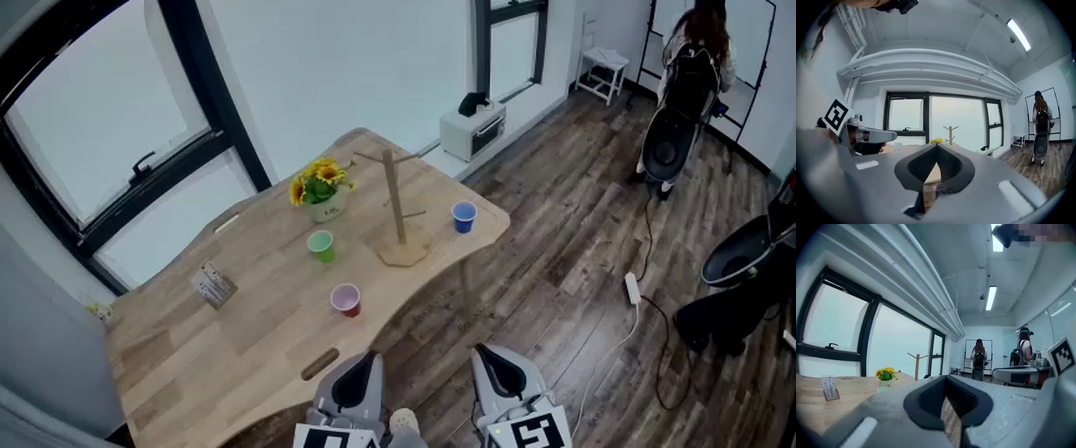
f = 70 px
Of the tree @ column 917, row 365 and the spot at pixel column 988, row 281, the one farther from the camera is the spot at pixel column 988, row 281.
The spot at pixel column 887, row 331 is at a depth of 1.2m.
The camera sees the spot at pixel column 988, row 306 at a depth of 2.3m.
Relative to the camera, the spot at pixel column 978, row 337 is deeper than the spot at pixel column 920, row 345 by 1.3m.
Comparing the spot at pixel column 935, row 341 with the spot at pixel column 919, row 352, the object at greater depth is the spot at pixel column 935, row 341.
